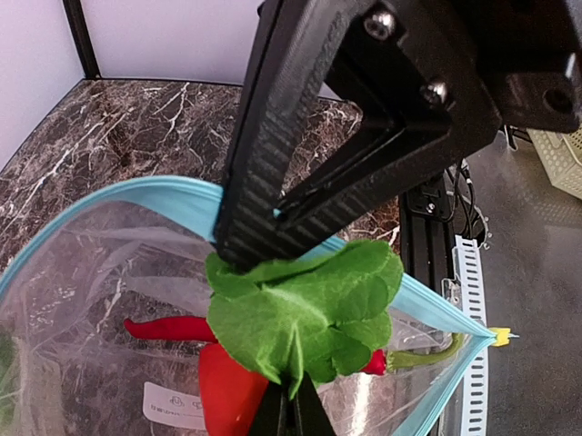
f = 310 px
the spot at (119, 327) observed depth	12 inches.
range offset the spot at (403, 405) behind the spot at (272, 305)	8 inches.
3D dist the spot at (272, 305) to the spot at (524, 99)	3 inches.
